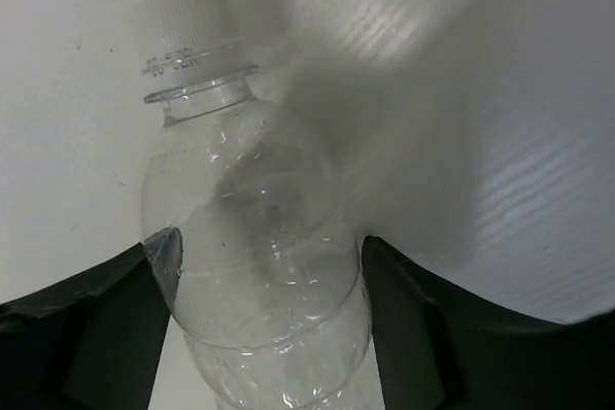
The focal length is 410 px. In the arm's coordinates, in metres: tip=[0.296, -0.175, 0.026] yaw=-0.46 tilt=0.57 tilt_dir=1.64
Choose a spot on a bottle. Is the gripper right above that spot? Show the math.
Bottle: pixel (251, 249)
Where the gripper would land: (270, 241)
Error right in the picture ≈ 0.002 m
Error up in the picture ≈ 0.009 m
Picture right, in the arm's axes = (cos(yaw), sin(yaw)) = (cos(-0.46), sin(-0.46)) = (0.896, -0.444)
Picture up, in the arm's axes = (-sin(yaw), cos(yaw)) = (0.444, 0.896)
Move = error right * picture right + error up * picture up = 0.002 * (0.896, -0.444) + 0.009 * (0.444, 0.896) = (0.006, 0.007) m
Target = tip + move = (0.296, -0.175) + (0.006, 0.007) = (0.302, -0.168) m
Length of the move = sqrt(0.006^2 + 0.007^2) = 0.009 m
Lined up (within 0.02 m)? 0.009 < 0.02, so yes
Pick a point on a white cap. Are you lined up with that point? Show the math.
White cap: pixel (188, 32)
Where the gripper would land: (270, 241)
Error right in the picture ≈ -0.029 m
Error up in the picture ≈ 0.072 m
Picture right, in the arm's axes = (cos(yaw), sin(yaw)) = (cos(-0.46), sin(-0.46)) = (0.896, -0.444)
Picture up, in the arm's axes = (-sin(yaw), cos(yaw)) = (0.444, 0.896)
Move = error right * picture right + error up * picture up = -0.029 * (0.896, -0.444) + 0.072 * (0.444, 0.896) = (0.006, 0.077) m
Target = tip + move = (0.296, -0.175) + (0.006, 0.077) = (0.302, -0.098) m
Length of the move = sqrt(0.006^2 + 0.077^2) = 0.077 m
Lined up (within 0.02 m)? 0.077 >= 0.02, so no
